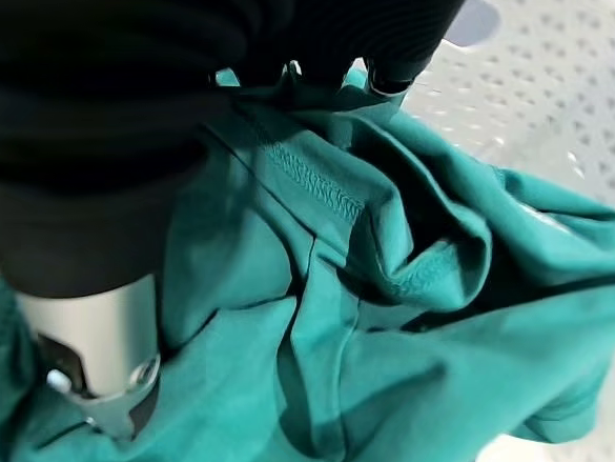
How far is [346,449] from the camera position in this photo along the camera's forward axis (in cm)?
11.5

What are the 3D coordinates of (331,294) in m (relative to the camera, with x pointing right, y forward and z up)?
(0.008, 0.112, -0.021)

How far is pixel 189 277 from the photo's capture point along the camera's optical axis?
0.366ft

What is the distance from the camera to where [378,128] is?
4.58 inches

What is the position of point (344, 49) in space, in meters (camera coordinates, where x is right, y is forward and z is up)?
(0.010, 0.097, 0.052)

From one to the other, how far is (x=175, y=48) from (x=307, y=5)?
4.2 cm

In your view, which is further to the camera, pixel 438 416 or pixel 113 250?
pixel 438 416

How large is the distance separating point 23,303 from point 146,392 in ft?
0.140

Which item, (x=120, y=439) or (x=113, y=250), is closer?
(x=113, y=250)

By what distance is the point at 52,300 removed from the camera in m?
0.065

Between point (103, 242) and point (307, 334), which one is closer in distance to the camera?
point (103, 242)

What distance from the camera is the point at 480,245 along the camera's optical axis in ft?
0.364

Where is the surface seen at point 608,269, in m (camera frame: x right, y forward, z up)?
(0.117, 0.135, -0.015)

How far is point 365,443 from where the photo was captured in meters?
0.118

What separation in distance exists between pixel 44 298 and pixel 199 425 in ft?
0.205

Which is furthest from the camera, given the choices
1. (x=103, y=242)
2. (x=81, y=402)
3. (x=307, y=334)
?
(x=307, y=334)

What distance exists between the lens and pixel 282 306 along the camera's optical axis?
113 millimetres

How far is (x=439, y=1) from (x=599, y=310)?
12.4 centimetres

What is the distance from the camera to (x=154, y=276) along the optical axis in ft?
0.250

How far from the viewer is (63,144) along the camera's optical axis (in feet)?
0.155

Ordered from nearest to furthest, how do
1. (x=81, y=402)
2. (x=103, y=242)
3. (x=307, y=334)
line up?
(x=103, y=242)
(x=81, y=402)
(x=307, y=334)

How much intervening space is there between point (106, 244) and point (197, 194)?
0.210 feet

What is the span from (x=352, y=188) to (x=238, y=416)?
0.082m
